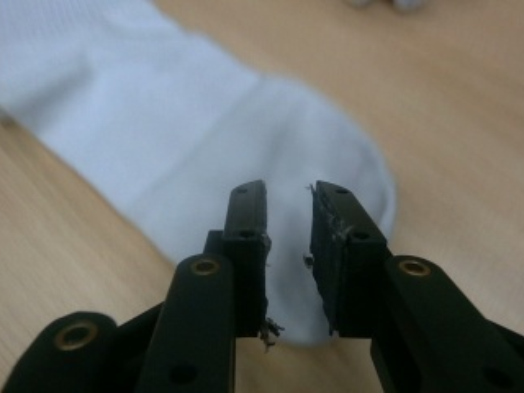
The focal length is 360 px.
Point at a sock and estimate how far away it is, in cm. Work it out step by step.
Position in the image: (172, 125)
Endpoints: (125, 213), (233, 59)
Size in the image = sqrt((233 - 125)^2 + (213 - 59)^2) = 188 px
Actual size: about 8.1 cm
Distance = focal length * actual size / size in the image = 360 * 8.1 / 188 = 15.5 cm
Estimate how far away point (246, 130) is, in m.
0.145
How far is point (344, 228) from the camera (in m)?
0.079
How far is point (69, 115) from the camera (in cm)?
15.0
